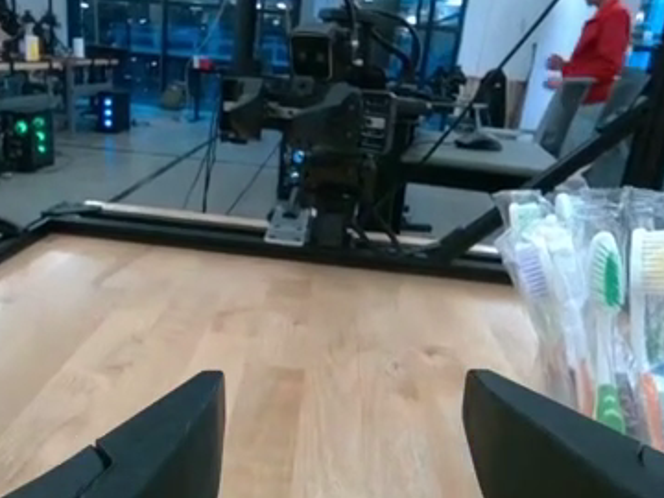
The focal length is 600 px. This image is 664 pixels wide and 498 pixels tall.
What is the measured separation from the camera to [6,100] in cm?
460.9

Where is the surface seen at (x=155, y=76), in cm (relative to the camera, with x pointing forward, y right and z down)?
(550.3, -163.7, -159.0)

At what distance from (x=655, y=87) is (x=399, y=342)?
0.420 m

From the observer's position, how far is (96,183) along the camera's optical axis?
14.132 feet

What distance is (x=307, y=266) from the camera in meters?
0.759

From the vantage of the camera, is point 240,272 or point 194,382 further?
point 240,272

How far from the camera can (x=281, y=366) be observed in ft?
1.644

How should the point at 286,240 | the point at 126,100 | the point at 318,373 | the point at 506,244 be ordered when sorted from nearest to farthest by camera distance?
1. the point at 506,244
2. the point at 318,373
3. the point at 286,240
4. the point at 126,100

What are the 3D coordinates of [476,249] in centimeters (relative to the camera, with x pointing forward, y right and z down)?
(83.6, 19.6, 0.3)

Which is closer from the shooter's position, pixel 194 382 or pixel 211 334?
pixel 194 382

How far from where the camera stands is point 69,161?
16.083 feet

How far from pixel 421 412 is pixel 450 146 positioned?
1.085m

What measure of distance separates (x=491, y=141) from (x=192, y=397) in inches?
61.10

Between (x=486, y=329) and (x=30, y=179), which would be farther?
(x=30, y=179)

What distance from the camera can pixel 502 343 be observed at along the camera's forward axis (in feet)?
1.971

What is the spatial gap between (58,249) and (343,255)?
354mm

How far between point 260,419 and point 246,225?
17.70 inches

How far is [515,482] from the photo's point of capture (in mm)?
86

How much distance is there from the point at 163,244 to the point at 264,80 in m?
0.274

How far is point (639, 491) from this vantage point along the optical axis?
63 mm

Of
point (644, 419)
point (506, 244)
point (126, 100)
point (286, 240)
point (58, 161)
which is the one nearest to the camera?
point (644, 419)

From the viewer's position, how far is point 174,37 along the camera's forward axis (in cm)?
540.8

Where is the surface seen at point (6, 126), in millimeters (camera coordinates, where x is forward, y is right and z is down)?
(4551, -2561, -965)
